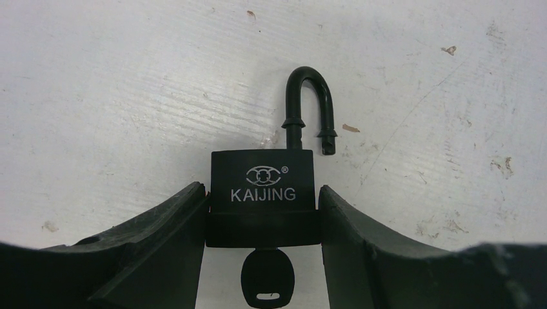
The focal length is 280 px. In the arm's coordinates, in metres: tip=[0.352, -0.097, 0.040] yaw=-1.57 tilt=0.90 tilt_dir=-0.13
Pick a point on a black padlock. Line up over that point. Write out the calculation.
Black padlock: pixel (262, 187)
Spot straight below the gripper: (262, 189)
Offset right in the image ≈ -0.001 m
Offset up in the image ≈ 0.002 m
Image right, in the arm's axes = (cos(yaw), sin(yaw)) = (cos(-1.57), sin(-1.57)) = (0.001, -1.000)
Image up, in the arm's axes = (-sin(yaw), cos(yaw)) = (1.000, 0.001)
Move = offset right * image right + offset up * image up = -0.001 * (0.001, -1.000) + 0.002 * (1.000, 0.001) = (0.002, 0.001) m
Goal = tip + move = (0.352, -0.097) + (0.002, 0.001) = (0.354, -0.096) m
Distance to move = sqrt(0.002^2 + 0.001^2) = 0.002 m
Lined up already (within 0.02 m)? 0.002 < 0.02, so yes
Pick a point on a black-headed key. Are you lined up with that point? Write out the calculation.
Black-headed key: pixel (267, 278)
Spot straight below the gripper: (262, 189)
Offset right in the image ≈ 0.001 m
Offset up in the image ≈ -0.042 m
Image right, in the arm's axes = (cos(yaw), sin(yaw)) = (cos(-1.57), sin(-1.57)) = (0.001, -1.000)
Image up, in the arm's axes = (-sin(yaw), cos(yaw)) = (1.000, 0.001)
Move = offset right * image right + offset up * image up = 0.001 * (0.001, -1.000) + (-0.042) * (1.000, 0.001) = (-0.042, -0.001) m
Goal = tip + move = (0.352, -0.097) + (-0.042, -0.001) = (0.310, -0.098) m
Distance to move = sqrt((-0.042)^2 + (-0.001)^2) = 0.042 m
Lined up (within 0.02 m)? 0.042 >= 0.02, so no
